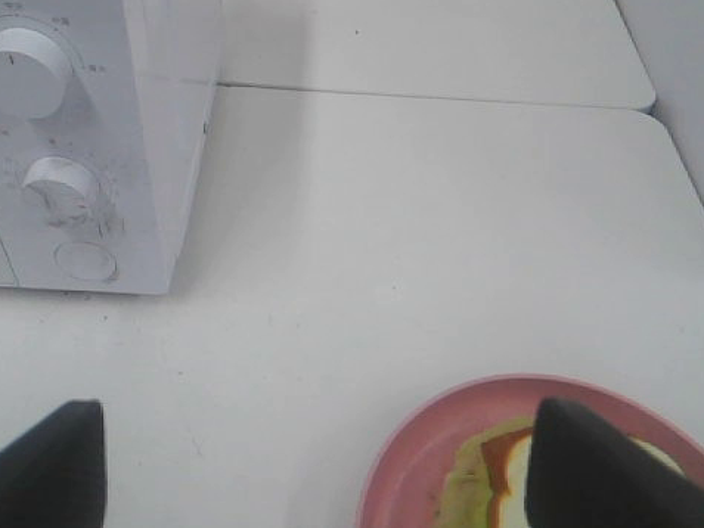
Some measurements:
Q: Let me know the depth of the point at column 434, row 115. A rough figure will do.
A: 64 cm
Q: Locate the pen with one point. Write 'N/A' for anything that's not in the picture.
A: N/A
